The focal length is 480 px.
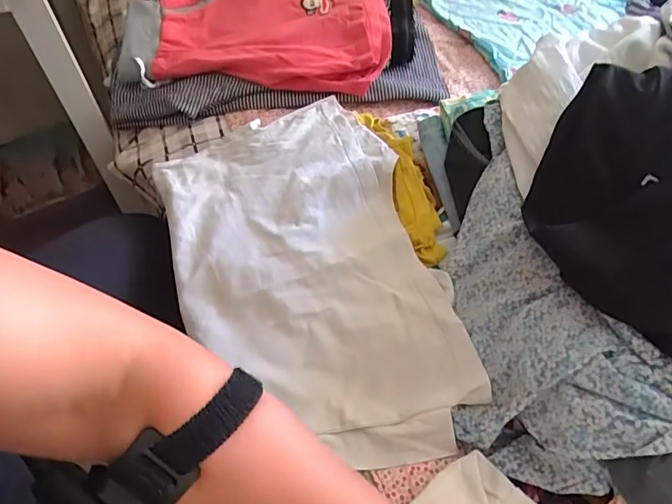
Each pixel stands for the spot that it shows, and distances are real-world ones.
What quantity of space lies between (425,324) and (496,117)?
0.237 meters

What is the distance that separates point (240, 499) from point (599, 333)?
0.286m

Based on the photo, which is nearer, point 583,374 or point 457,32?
point 583,374

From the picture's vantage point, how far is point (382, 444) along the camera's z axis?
1.354 feet

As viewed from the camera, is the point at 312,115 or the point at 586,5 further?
the point at 586,5

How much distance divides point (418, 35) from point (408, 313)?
0.479 m

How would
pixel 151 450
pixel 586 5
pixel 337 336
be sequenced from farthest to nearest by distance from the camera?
pixel 586 5 → pixel 337 336 → pixel 151 450

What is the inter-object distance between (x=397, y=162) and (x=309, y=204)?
4.69 inches

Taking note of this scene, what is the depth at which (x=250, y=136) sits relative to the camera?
0.615 meters

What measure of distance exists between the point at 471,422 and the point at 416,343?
3.18 inches

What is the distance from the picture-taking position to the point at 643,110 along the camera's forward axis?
0.378 meters

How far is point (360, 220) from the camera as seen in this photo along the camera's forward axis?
1.747 feet

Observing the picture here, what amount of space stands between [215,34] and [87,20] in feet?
0.887

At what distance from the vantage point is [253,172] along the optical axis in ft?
1.955

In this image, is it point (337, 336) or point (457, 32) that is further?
point (457, 32)

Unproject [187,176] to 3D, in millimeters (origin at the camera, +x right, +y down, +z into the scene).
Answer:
(-185, -94, 591)

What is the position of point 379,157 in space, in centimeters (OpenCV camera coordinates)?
(5.2, -11.5, 57.6)

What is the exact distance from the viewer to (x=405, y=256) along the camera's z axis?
50.8 cm

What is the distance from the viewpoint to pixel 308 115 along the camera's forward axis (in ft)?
2.068

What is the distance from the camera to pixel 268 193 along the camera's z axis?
57.2 centimetres

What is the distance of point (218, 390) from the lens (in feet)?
0.816

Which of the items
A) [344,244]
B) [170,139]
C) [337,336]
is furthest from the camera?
[170,139]

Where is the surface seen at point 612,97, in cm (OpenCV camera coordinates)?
(22.9, -12.8, 39.5)
